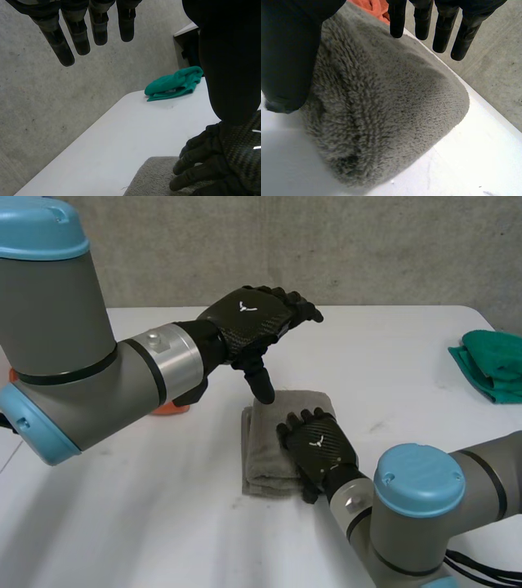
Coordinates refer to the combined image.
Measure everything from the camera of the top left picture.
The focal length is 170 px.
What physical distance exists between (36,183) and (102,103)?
44.1cm

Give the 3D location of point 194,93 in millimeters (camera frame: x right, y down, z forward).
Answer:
(238, -16, 613)

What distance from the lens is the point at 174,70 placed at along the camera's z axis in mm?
1584

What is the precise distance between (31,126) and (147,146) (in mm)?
427

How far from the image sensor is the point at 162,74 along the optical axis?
4.549 ft

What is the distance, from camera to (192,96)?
60.1cm

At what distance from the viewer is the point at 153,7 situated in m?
1.392

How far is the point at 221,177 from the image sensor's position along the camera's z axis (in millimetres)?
174

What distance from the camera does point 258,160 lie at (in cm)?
15.1

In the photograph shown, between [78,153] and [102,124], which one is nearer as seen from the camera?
[78,153]

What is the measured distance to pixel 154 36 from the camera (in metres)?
1.363

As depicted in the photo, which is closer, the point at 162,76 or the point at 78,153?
the point at 78,153

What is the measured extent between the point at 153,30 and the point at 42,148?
1175 millimetres

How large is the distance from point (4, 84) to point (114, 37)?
2.060 ft

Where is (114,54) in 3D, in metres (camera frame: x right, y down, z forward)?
(-0.096, -0.252, 0.968)

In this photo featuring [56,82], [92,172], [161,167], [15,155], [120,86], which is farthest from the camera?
[120,86]

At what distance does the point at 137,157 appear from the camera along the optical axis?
16.74 inches
